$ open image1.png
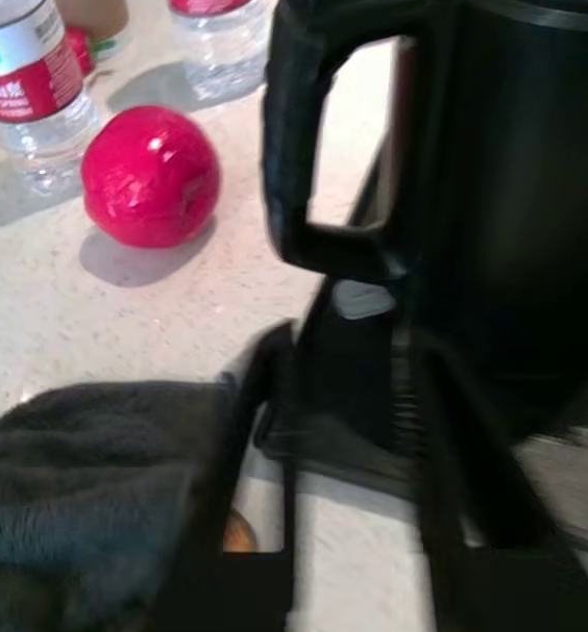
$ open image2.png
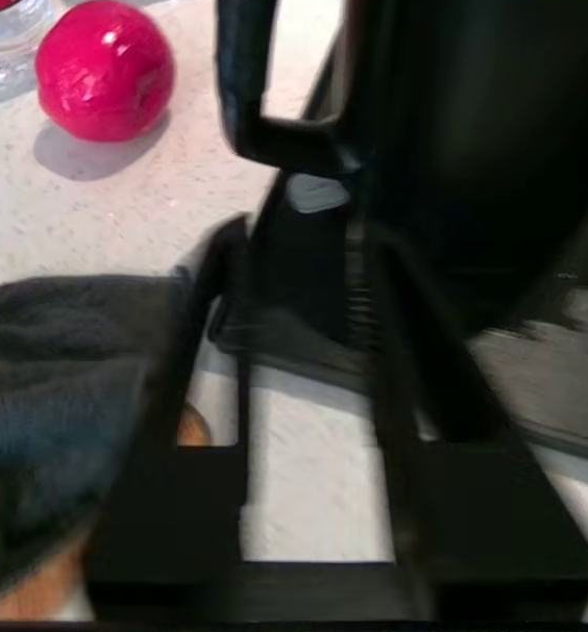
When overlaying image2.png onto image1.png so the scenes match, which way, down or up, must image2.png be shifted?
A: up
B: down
B: down
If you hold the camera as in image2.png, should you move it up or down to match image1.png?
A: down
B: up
B: up
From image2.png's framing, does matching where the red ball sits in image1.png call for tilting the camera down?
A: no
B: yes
A: no
